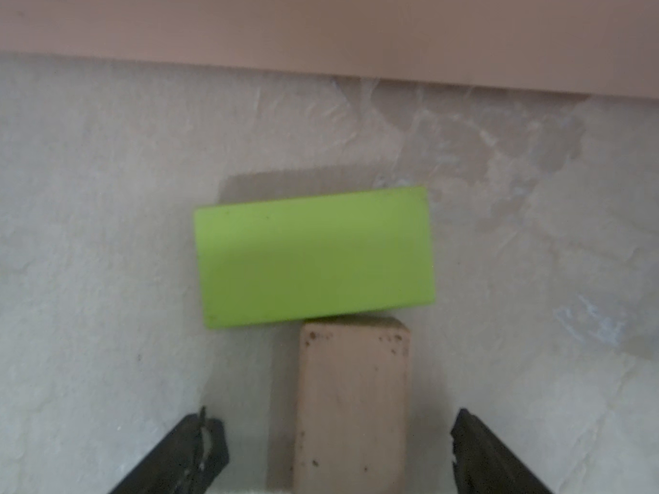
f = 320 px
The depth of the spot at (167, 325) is 97 millimetres.
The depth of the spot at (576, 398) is 103 millimetres.
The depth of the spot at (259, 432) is 97 millimetres.
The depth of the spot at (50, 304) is 95 millimetres.
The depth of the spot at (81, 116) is 96 millimetres.
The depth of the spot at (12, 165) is 95 millimetres.
